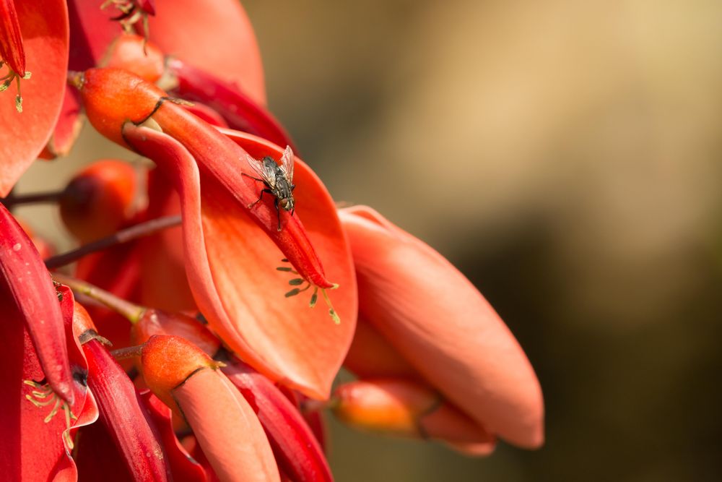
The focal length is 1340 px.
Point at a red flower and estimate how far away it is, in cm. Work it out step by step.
Location: (442, 329)
Edge pixels: (341, 212), (542, 442)
Apparent size = √((542 - 341)² + (442 - 212)²) = 305 px
Actual size ≈ 3.9 cm
Distance = focal length × actual size / apparent size = 1340 × 3.9 / 305 = 17.1 cm
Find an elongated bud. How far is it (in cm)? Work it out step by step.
Location: (405, 412)
Edge pixels: (334, 394), (493, 438)
Apparent size = √((493 - 334)² + (438 - 394)²) = 165 px
Actual size ≈ 2.3 cm
Distance = focal length × actual size / apparent size = 1340 × 2.3 / 165 = 18.7 cm
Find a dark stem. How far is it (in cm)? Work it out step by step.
Location: (114, 239)
Edge pixels: (46, 265), (179, 216)
Apparent size = √((179 - 46)² + (265 - 216)²) = 142 px
Actual size ≈ 1.9 cm
Distance = focal length × actual size / apparent size = 1340 × 1.9 / 142 = 17.9 cm
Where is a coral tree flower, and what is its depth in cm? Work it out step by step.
Location: (237, 233)
Edge pixels: (110, 69), (338, 366)
Apparent size = √((338 - 110)² + (366 - 69)²) = 374 px
Actual size ≈ 4.4 cm
Distance = focal length × actual size / apparent size = 1340 × 4.4 / 374 = 15.8 cm
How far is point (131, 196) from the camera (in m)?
0.214
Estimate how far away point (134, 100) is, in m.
0.154
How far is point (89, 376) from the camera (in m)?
0.145
